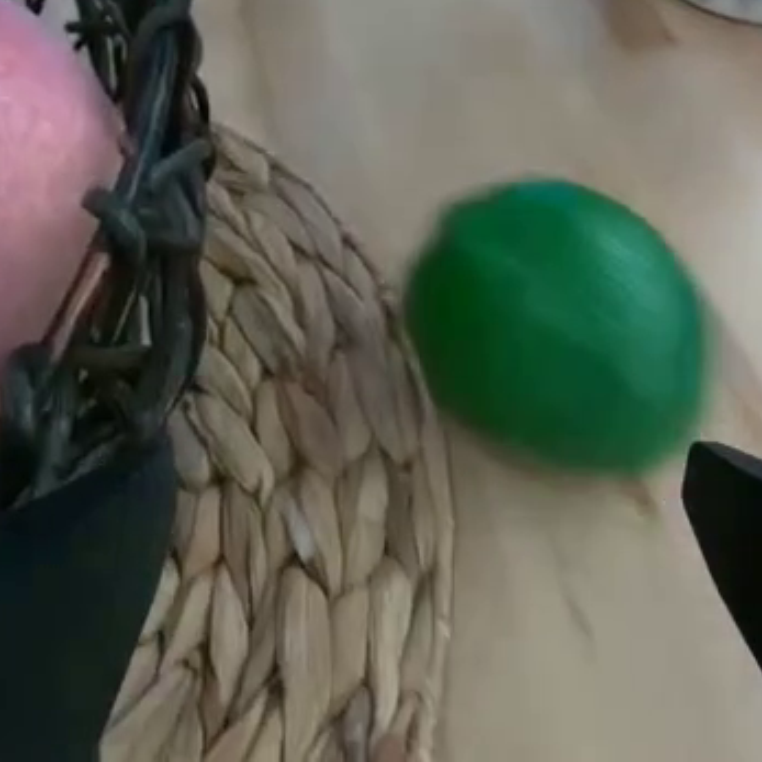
Determine the axial distance between the fingertips and the lime at [552, 301]. A rough figure will do. 7 cm ahead.
Which vertical way does the arm shift, in its camera's picture, to aim straight at the lime at [552, 301]? Move up in the image.
How far does the lime at [552, 301] sit to either side of the jaws? A rough figure will do. For the lime at [552, 301]: 3 cm to the right.
